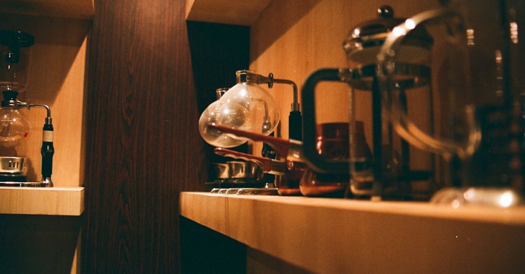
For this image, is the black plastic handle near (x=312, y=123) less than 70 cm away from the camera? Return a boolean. false
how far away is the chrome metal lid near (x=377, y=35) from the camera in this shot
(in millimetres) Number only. 860
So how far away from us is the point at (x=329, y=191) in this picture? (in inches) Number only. 42
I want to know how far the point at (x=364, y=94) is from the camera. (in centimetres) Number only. 91
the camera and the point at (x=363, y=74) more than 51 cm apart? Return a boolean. true
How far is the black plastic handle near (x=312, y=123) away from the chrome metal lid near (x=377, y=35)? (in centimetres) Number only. 14
